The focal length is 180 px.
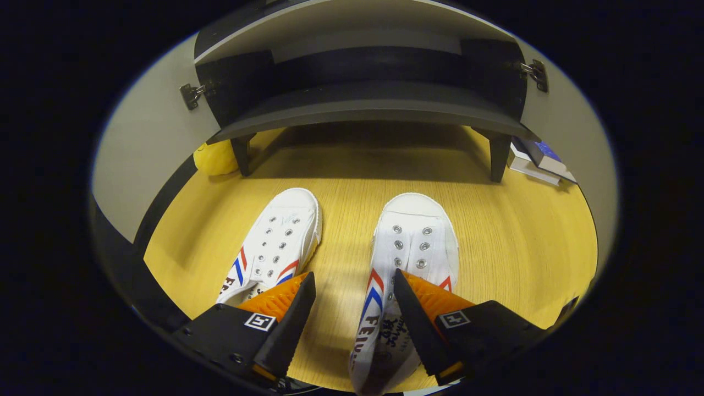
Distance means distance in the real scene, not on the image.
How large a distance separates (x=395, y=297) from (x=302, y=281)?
0.245ft

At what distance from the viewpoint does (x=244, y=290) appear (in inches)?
4.75

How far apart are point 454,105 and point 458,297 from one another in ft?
0.692

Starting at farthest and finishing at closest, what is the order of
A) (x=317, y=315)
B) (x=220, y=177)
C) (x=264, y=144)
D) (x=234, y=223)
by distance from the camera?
1. (x=264, y=144)
2. (x=220, y=177)
3. (x=234, y=223)
4. (x=317, y=315)

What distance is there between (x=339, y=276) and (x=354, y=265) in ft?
0.066

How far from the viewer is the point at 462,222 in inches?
7.11

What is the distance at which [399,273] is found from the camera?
0.125 meters

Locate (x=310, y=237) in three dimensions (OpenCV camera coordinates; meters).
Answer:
(-0.043, 0.040, 0.171)

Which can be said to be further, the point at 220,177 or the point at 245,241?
the point at 220,177

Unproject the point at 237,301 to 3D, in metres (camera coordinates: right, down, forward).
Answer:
(-0.108, 0.104, 0.111)

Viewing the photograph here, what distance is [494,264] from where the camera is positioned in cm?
13.6

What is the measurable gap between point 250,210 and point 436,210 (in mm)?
258

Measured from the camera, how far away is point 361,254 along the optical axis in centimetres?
17.7

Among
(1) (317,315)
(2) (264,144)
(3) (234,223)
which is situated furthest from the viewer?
(2) (264,144)

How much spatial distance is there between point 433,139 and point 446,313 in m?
0.333

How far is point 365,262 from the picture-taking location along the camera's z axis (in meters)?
0.172

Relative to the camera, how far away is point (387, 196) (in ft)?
0.734

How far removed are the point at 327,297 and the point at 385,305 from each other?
2.52 inches

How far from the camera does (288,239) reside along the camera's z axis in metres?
0.159

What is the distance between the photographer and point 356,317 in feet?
0.435

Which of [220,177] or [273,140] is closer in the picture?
[220,177]

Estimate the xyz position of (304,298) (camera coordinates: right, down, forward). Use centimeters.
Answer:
(-3.6, 8.0, 10.7)
